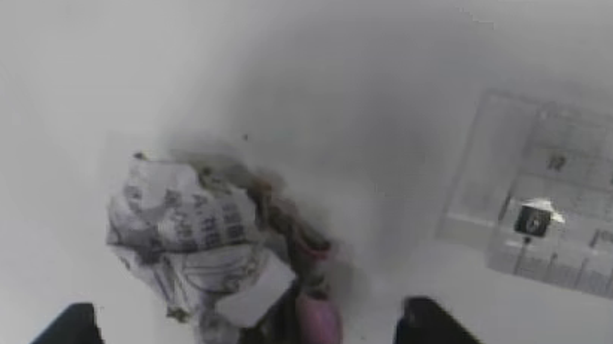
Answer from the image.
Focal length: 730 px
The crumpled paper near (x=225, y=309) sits 5 mm from the gripper's fingertips.
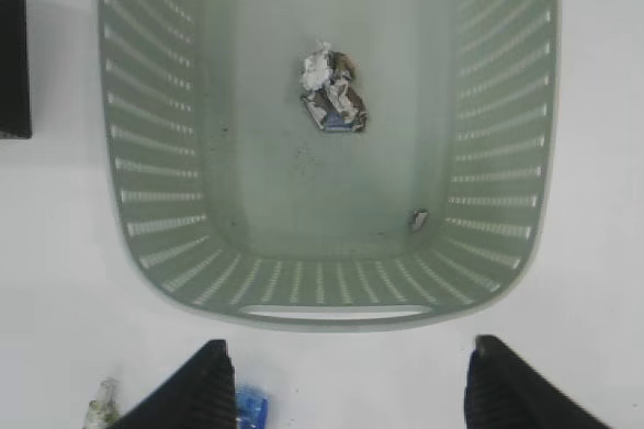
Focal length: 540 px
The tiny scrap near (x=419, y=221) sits 164 mm from the gripper's fingertips.
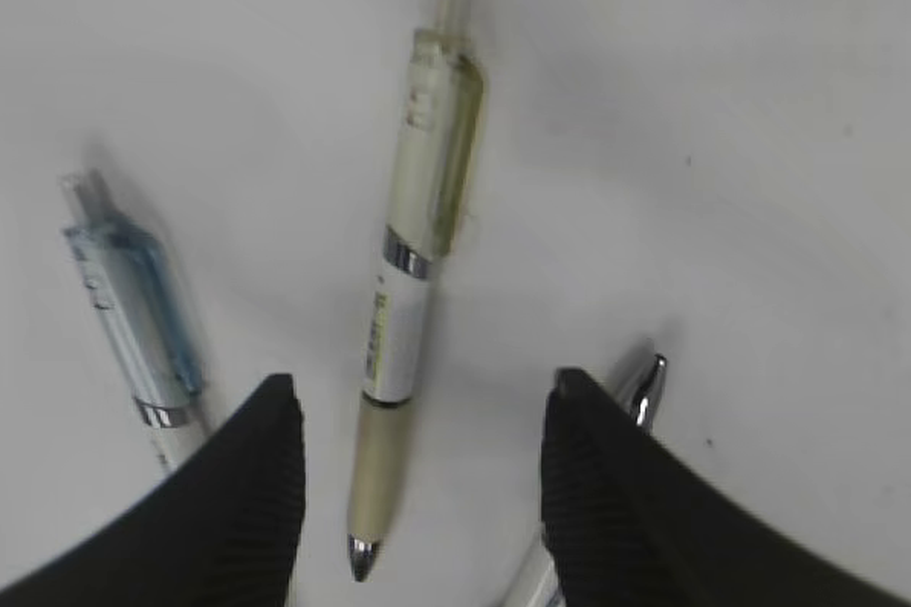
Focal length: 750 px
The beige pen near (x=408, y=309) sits 44 mm from the gripper's fingertips.
